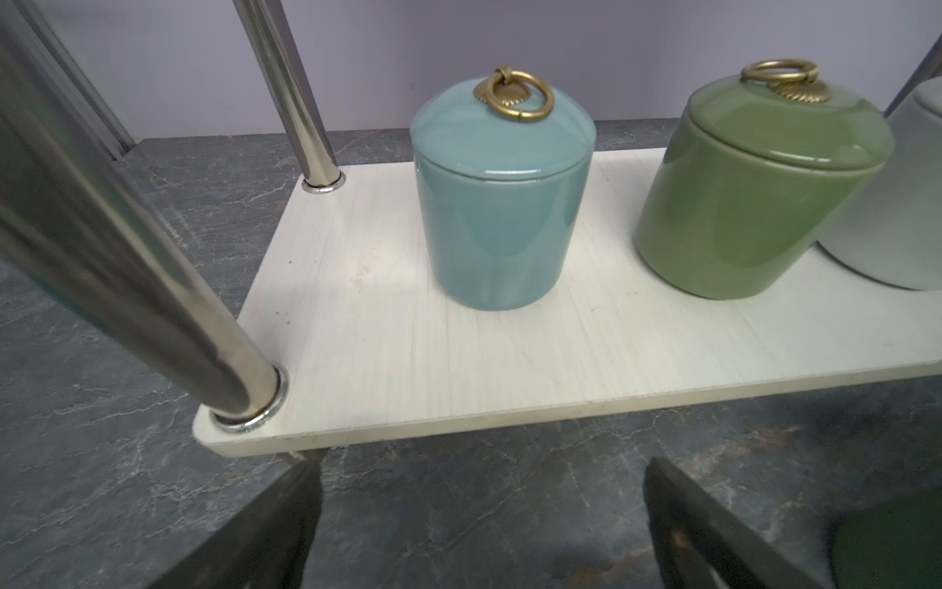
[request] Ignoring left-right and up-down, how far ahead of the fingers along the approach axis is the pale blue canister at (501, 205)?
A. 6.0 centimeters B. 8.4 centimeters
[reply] A. 6.0 centimeters
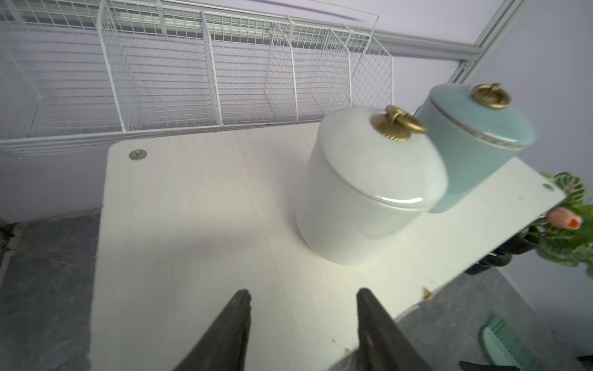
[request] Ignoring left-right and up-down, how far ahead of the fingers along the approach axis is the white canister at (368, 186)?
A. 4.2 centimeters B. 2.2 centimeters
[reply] B. 2.2 centimeters
